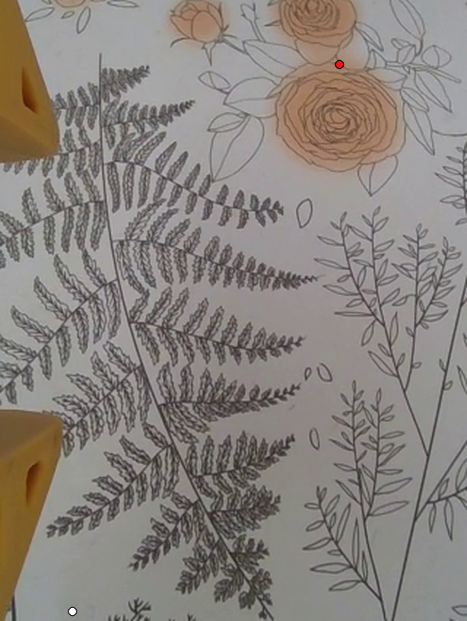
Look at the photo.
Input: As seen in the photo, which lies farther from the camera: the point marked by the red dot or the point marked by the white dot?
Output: point marked by the red dot
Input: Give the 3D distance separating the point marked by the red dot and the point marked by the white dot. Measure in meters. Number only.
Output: 0.170
